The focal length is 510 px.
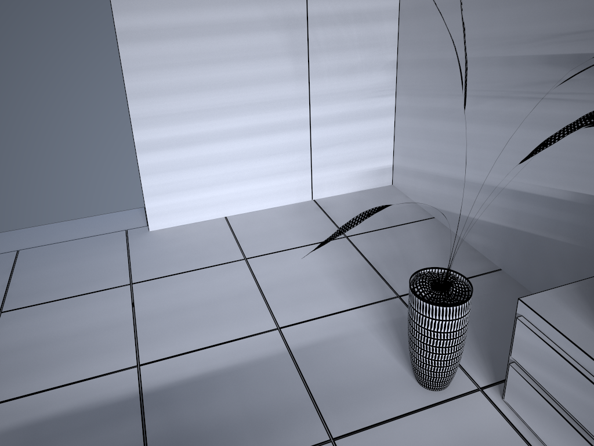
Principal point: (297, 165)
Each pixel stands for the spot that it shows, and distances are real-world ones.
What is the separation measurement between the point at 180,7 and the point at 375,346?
1.95m

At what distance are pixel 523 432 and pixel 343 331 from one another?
77 cm

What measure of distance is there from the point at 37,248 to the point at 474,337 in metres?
2.42

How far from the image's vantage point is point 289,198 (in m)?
3.37

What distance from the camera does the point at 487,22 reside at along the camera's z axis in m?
2.43

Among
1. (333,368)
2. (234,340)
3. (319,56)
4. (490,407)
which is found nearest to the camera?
(490,407)

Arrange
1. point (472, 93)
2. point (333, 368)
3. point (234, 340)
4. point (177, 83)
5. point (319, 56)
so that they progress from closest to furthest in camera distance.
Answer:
point (333, 368)
point (234, 340)
point (472, 93)
point (177, 83)
point (319, 56)

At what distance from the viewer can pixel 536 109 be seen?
87.5 inches

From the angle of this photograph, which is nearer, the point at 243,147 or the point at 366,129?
the point at 243,147

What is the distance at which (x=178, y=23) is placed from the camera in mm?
2749

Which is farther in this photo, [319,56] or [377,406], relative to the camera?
[319,56]

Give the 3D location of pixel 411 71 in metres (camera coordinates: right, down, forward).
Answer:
(0.70, -0.58, 3.13)

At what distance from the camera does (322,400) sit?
190cm

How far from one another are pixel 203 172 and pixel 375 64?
1270mm

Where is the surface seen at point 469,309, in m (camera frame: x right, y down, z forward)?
(0.60, 0.50, 1.76)

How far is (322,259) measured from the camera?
277cm

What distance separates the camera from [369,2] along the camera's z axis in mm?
3069

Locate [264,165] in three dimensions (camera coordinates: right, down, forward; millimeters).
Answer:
(-206, -5, 3218)

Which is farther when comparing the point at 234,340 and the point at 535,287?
the point at 535,287

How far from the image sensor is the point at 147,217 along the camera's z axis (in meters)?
3.08

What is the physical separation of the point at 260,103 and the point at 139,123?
2.33ft

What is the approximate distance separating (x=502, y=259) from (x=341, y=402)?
1.20 metres

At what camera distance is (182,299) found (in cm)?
248
